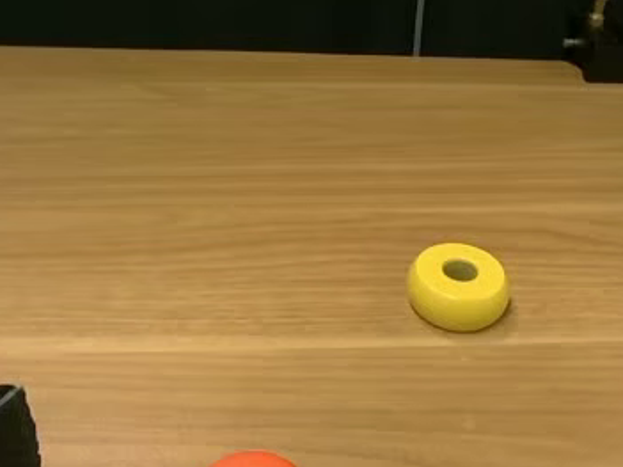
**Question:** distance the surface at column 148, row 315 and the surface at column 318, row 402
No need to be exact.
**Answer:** Best guess: 9 cm.

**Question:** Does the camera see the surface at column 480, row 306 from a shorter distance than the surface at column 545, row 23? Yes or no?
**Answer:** Yes

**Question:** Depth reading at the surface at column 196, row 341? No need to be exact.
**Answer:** 31 cm or so.

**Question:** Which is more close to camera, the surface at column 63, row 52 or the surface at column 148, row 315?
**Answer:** The surface at column 148, row 315, it seems.

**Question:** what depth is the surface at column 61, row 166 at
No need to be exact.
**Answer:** About 43 cm.

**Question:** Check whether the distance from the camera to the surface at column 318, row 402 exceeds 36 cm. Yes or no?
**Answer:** No

